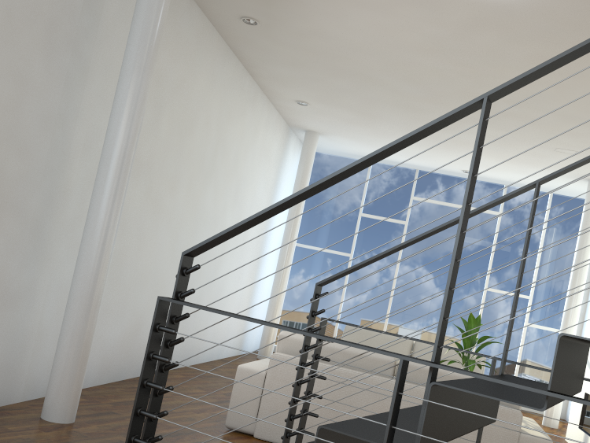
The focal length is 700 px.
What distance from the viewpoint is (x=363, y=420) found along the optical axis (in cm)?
182

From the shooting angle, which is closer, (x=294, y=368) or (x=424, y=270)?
(x=294, y=368)

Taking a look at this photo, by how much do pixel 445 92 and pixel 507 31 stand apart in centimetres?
125

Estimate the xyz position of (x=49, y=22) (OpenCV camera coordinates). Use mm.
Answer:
(-1035, -837, 3001)

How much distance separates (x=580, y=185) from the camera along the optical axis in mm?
7047

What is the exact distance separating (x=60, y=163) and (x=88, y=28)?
25.1 inches

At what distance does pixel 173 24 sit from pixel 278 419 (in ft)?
7.69

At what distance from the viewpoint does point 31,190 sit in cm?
309

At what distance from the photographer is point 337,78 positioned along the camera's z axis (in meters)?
5.32

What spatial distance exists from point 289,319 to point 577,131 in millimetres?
4021

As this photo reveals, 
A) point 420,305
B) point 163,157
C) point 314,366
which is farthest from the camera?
point 420,305

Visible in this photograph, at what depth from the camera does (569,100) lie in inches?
184

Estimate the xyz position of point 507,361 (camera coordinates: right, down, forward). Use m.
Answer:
(0.75, 0.49, 2.41)

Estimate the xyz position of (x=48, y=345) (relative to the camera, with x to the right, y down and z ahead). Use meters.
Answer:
(-1.22, 0.62, 3.45)

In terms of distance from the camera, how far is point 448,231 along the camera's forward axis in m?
7.91

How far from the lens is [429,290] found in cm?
786

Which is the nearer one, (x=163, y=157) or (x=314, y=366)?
(x=314, y=366)

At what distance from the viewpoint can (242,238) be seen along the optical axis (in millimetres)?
6386

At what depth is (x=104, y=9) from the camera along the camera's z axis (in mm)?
3404

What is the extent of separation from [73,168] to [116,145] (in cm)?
35

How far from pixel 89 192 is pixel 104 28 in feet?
2.64

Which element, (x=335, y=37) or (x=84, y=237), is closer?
(x=84, y=237)

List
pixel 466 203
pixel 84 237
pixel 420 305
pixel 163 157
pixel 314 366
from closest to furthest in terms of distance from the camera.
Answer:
pixel 466 203, pixel 314 366, pixel 84 237, pixel 163 157, pixel 420 305
